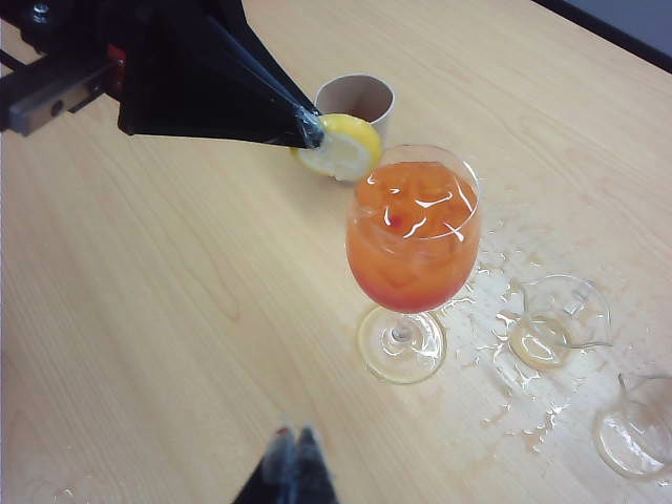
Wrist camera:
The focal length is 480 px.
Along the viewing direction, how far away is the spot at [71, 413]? ~0.394 m
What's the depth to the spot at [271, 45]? ~0.649 m
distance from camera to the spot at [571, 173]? ~0.498 m
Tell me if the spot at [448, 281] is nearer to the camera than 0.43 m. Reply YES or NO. YES
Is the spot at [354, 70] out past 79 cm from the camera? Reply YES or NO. NO
